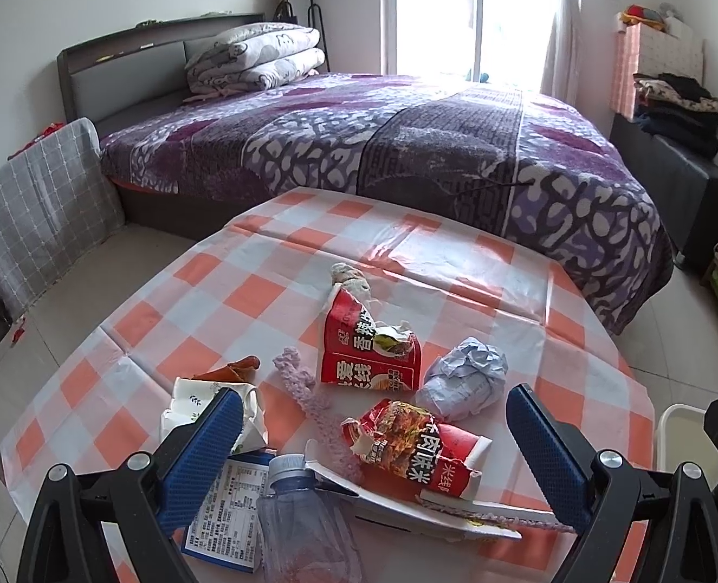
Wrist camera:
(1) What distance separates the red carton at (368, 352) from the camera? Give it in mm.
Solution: 260 mm
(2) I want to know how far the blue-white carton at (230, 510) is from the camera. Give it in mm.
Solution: 183 mm
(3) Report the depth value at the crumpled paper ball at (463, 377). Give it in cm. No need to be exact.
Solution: 24 cm
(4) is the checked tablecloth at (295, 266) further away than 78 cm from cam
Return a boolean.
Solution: false
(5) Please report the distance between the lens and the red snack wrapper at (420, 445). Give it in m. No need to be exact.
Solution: 0.19 m
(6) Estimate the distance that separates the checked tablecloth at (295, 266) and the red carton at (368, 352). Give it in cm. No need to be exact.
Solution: 18 cm
